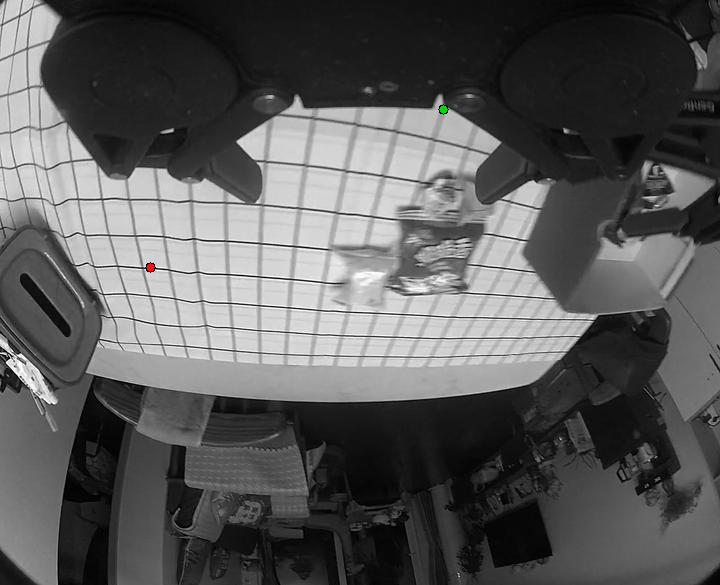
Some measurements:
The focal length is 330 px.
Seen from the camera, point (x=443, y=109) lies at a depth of 28 cm.
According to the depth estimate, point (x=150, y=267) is 35 cm from the camera.
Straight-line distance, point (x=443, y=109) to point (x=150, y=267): 37 cm.
